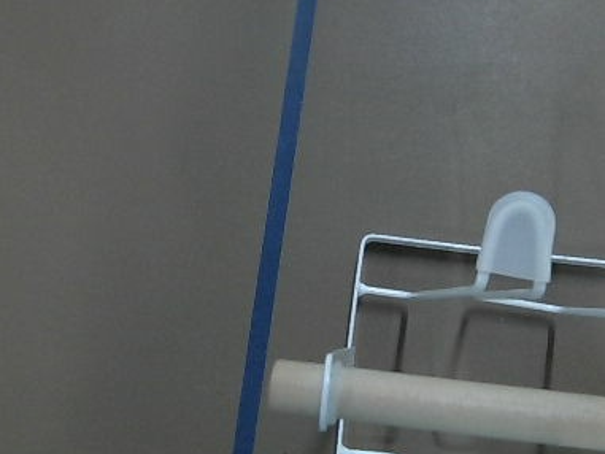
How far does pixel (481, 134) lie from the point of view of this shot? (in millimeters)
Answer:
It's roughly 369 mm from the lens.
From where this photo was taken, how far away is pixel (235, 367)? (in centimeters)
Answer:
It's 36.3 cm away.
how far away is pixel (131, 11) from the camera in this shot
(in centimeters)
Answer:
40.2 cm or so.
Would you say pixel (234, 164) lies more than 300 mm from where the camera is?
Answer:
Yes
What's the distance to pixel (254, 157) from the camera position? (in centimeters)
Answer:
The camera is 38.1 cm from pixel (254, 157).
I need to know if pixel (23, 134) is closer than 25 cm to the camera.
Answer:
No
